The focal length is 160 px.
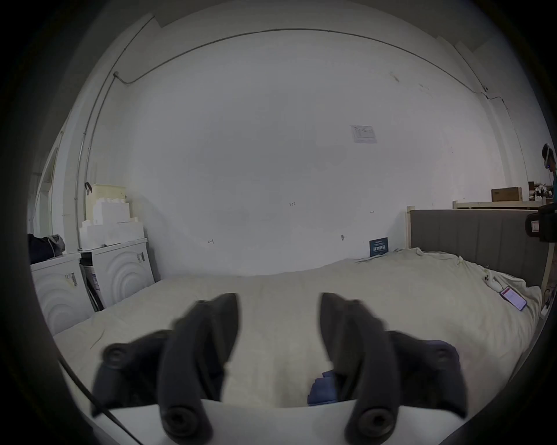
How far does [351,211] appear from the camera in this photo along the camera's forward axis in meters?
1.13

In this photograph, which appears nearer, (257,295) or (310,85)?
(257,295)

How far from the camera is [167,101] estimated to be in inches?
42.90

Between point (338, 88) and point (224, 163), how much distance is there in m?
1.19

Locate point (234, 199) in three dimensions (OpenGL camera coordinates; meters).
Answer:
(-0.318, 0.170, -1.148)

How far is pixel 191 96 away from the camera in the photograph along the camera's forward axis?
1086 millimetres

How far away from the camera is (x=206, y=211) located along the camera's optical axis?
1160 millimetres

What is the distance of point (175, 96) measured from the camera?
108.5cm

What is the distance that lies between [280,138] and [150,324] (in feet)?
4.43

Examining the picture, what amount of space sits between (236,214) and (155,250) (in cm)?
86.3

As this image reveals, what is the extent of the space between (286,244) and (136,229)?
1247 millimetres

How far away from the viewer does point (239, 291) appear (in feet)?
2.71

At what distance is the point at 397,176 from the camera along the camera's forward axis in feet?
3.62

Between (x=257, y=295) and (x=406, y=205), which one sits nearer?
(x=257, y=295)

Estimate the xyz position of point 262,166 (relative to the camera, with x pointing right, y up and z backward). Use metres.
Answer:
(-0.119, 0.405, -1.128)

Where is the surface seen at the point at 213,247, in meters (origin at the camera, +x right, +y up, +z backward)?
(-0.496, -0.186, -1.172)

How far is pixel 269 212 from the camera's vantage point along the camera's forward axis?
1146 millimetres

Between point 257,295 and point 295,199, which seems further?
point 295,199

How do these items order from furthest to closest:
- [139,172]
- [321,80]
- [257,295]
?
[139,172], [321,80], [257,295]

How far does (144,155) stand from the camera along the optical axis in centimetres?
114.4

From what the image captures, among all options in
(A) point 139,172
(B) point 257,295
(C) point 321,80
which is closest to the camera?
(B) point 257,295

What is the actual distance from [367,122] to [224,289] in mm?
1637

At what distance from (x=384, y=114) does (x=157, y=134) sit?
82.45 inches
